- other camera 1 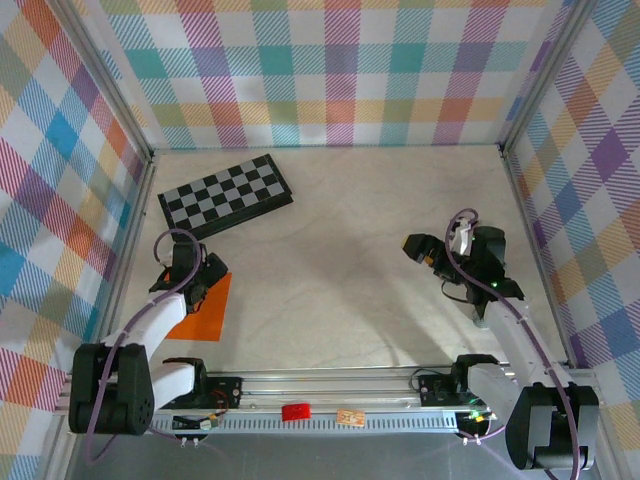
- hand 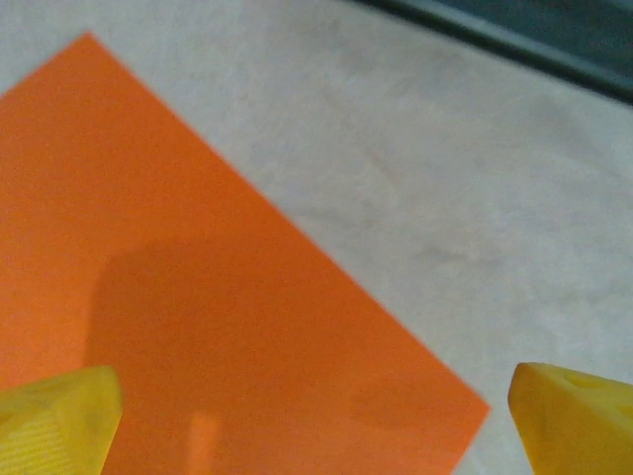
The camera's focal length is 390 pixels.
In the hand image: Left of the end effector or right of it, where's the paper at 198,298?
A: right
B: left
B
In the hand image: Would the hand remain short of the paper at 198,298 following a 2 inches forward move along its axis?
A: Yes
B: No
B
